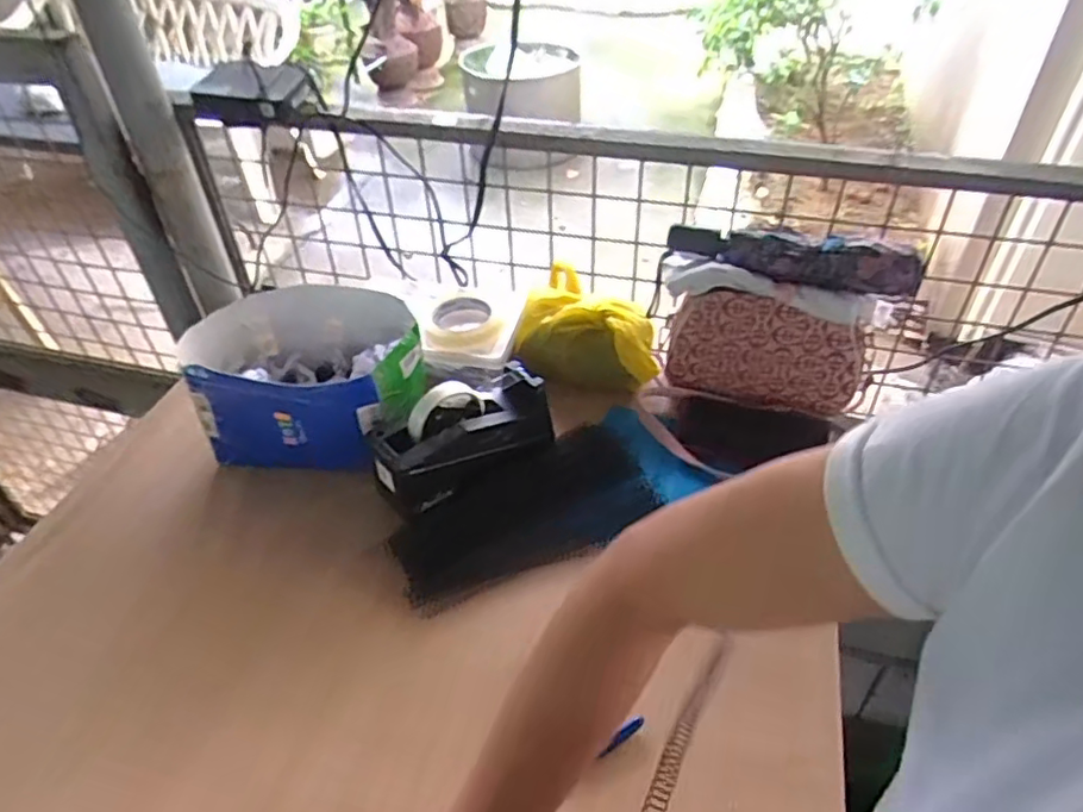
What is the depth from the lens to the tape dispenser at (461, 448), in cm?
79.8
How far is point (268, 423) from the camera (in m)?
0.781
